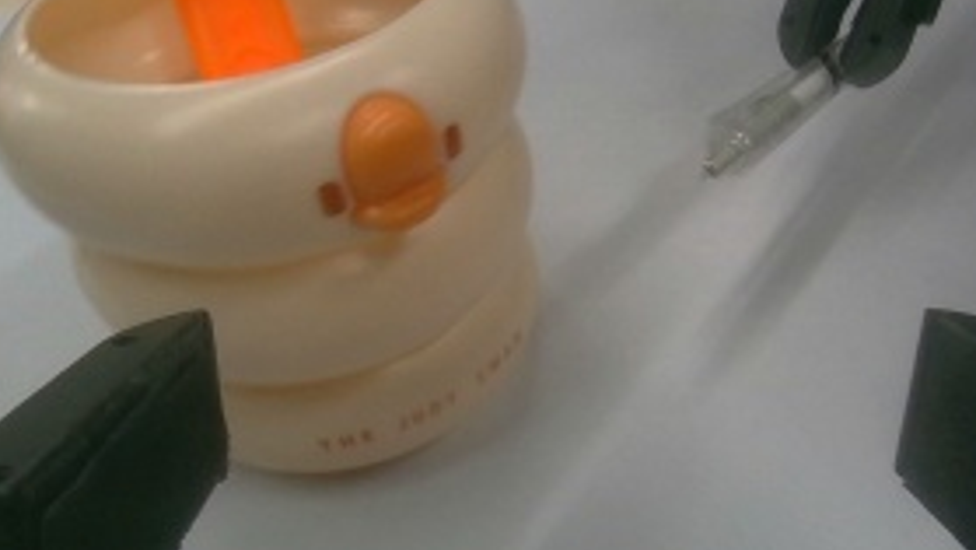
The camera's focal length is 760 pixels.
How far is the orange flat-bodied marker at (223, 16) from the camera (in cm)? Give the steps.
Physical size ~ 2.1 cm
Opposite edges: (188, 27), (282, 0)
Size in pixels = sqrt((282 - 188)**2 + (27 - 0)**2) = 98 px
Depth = focal length * physical size / size in pixels = 760 * 2.1 / 98 = 16.3 cm
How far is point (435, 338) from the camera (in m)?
0.153
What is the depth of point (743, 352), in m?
0.196
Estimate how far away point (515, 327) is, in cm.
17.7
